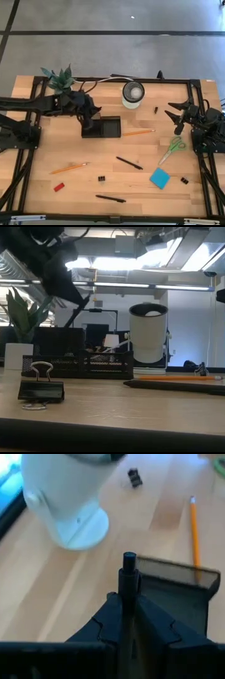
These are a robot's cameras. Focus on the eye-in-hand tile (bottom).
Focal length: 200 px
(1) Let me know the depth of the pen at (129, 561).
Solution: about 9.7 centimetres
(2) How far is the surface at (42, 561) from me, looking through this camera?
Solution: about 31.5 centimetres
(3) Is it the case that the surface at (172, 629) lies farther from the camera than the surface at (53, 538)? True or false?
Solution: false
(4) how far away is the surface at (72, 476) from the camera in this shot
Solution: about 21.6 centimetres
